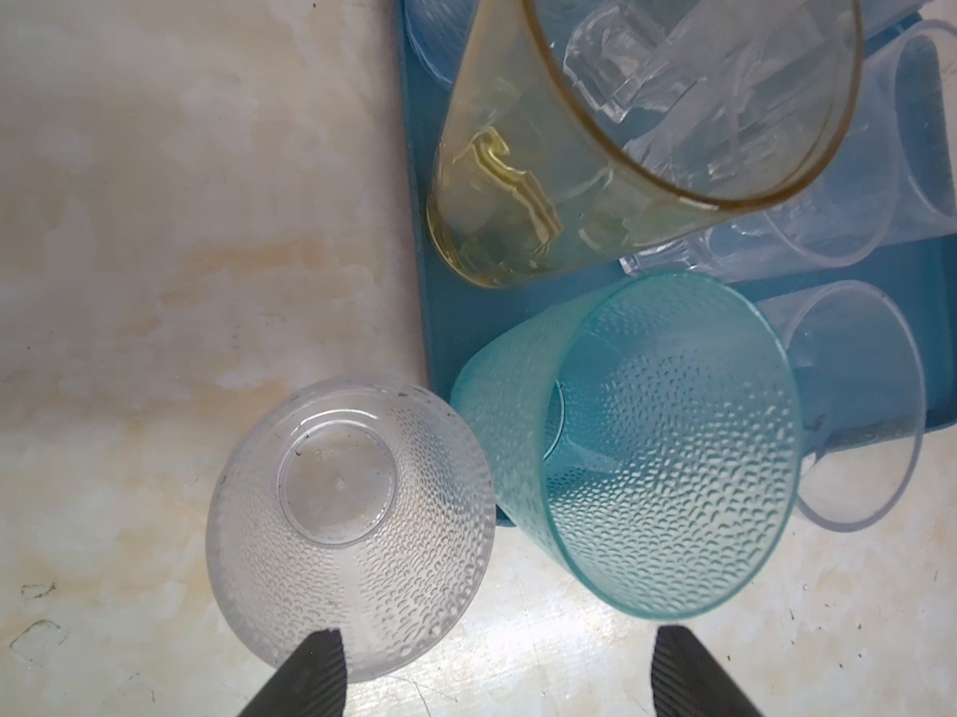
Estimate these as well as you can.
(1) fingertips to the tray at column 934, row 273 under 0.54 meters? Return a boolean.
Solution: true
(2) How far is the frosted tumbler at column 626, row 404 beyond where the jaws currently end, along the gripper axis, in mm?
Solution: 107
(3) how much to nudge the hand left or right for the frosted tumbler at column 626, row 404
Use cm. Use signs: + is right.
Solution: 5.1
